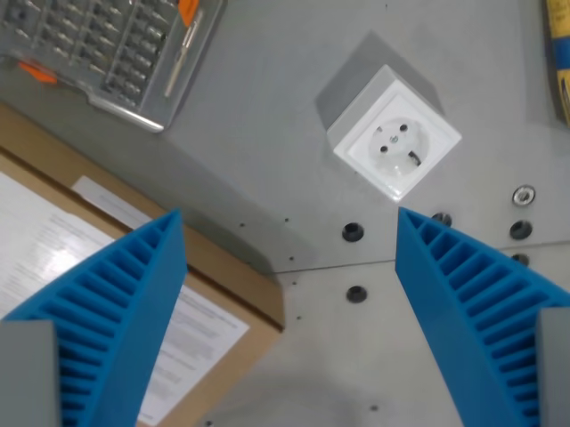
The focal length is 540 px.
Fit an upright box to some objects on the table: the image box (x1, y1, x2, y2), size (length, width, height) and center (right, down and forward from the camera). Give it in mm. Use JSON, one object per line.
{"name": "white power socket", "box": [328, 65, 461, 202], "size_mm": [63, 62, 48], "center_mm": [72, -58, 377]}

